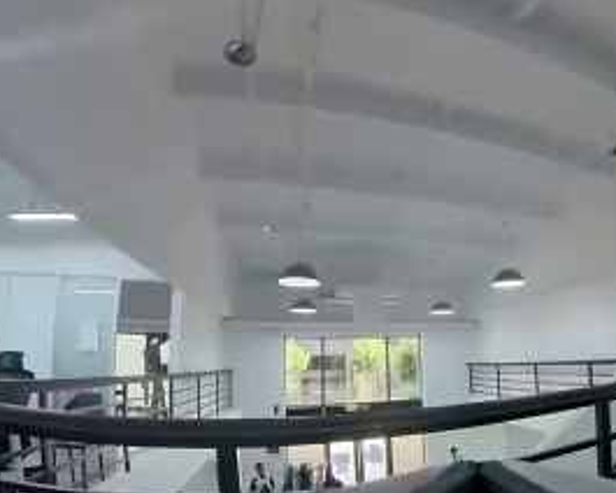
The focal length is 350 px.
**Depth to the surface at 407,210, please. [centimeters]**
It's about 554.1 cm away.

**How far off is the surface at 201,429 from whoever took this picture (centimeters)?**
It's roughly 99.0 cm from the lens.

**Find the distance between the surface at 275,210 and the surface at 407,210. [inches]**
Roughly 82.5 in.

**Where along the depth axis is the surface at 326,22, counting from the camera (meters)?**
2.806 m from the camera.

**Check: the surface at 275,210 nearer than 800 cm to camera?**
Yes

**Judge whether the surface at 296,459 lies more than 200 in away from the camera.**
Yes

